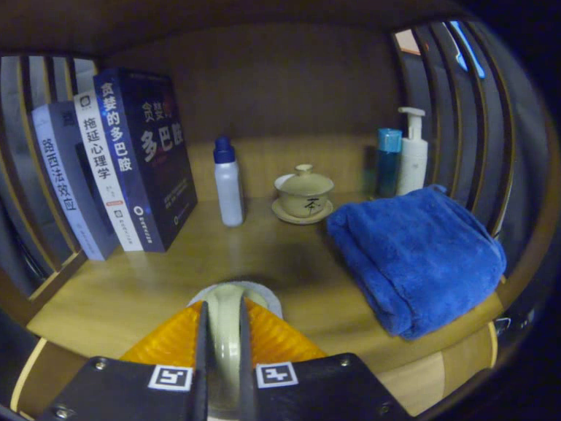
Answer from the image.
camera-to-surface at (345, 57) distance	31.0 centimetres
closer one (the surface at (200, 109), the surface at (144, 203))	the surface at (144, 203)
farthest of the surface at (402, 332) and the surface at (405, 136)	the surface at (405, 136)
the surface at (321, 368) vs the surface at (379, 261) farther	the surface at (379, 261)
Euclidean the surface at (144, 203)–the surface at (379, 261)	25.6 centimetres
